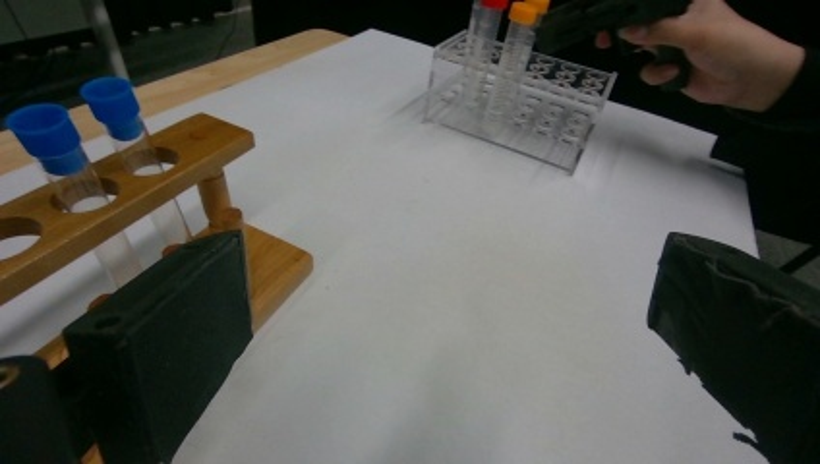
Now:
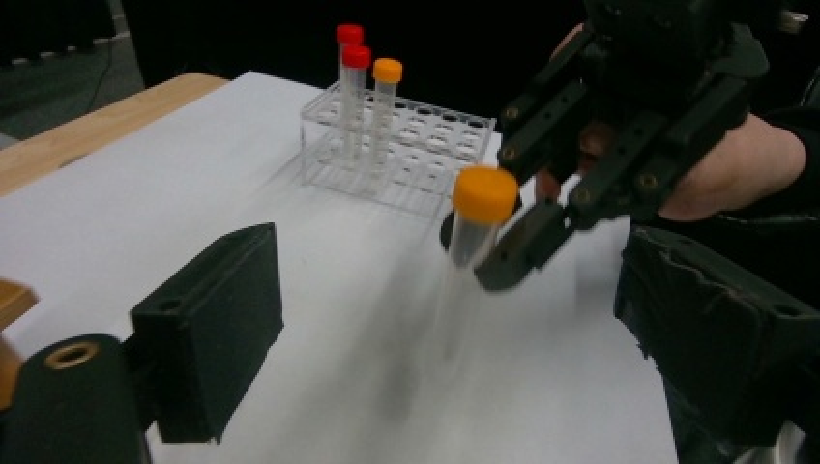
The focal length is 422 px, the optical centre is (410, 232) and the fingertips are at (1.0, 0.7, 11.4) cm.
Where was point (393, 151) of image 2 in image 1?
[515, 94]
